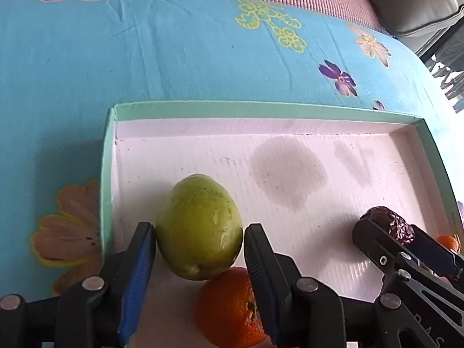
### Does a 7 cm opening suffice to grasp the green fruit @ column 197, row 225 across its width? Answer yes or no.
Yes.

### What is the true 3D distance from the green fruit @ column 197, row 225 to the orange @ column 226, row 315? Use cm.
4.1 cm.

